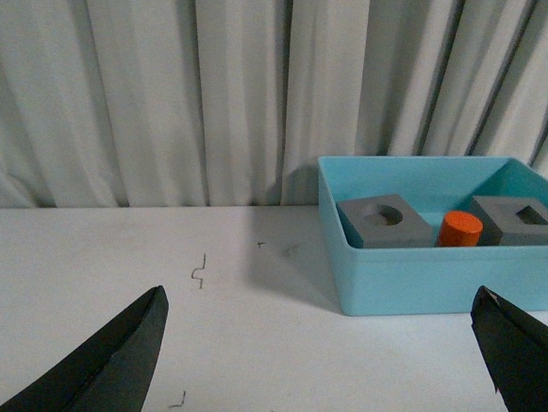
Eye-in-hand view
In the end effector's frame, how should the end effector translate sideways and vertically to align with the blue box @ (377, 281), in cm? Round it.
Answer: right: 10 centimetres and down: 19 centimetres
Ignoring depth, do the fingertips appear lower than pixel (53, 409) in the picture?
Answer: no
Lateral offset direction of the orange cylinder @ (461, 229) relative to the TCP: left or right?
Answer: right
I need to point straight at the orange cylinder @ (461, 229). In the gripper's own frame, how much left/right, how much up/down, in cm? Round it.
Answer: right: 20 centimetres and down: 16 centimetres
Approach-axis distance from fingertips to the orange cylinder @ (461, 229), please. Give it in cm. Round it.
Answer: about 28 centimetres
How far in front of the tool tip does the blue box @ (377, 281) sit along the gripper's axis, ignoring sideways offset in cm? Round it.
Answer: about 23 centimetres
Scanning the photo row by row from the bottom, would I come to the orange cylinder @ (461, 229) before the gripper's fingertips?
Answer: no
